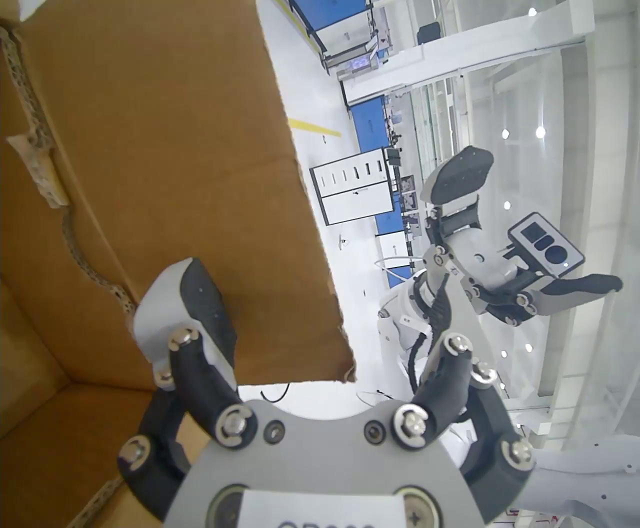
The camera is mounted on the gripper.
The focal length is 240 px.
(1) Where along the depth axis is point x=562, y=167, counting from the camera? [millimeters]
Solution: about 4740 mm
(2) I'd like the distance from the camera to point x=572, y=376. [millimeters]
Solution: about 5166 mm
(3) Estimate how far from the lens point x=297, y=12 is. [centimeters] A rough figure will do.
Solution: about 316 cm
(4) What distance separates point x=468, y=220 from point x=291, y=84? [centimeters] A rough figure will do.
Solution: about 328 cm
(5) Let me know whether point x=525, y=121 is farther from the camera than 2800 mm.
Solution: yes
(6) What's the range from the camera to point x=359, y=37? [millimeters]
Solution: about 4243 mm
